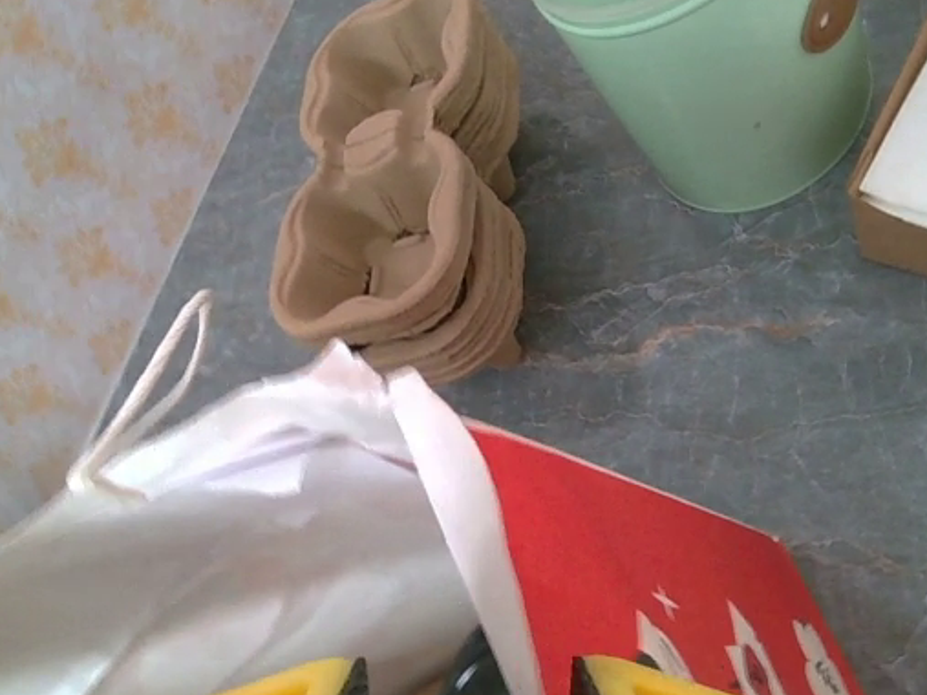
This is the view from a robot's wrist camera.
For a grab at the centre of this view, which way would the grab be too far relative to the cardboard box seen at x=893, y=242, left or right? left
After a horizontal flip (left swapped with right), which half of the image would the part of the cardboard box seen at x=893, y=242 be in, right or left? left
